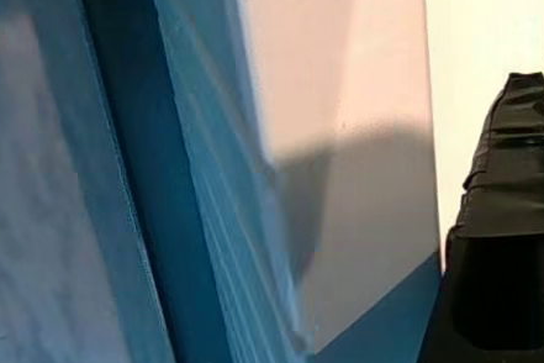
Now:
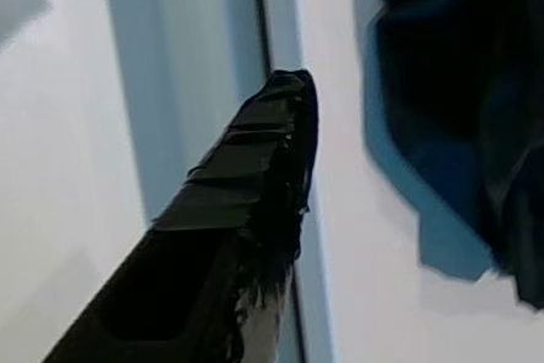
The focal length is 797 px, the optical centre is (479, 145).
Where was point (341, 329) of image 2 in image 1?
out of view
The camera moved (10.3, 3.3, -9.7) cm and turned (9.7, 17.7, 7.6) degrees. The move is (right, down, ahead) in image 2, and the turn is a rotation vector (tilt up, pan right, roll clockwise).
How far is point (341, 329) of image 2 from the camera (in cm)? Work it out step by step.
Same point in image 1: out of view, so can't triangulate
Depth ≈ 27.9 cm
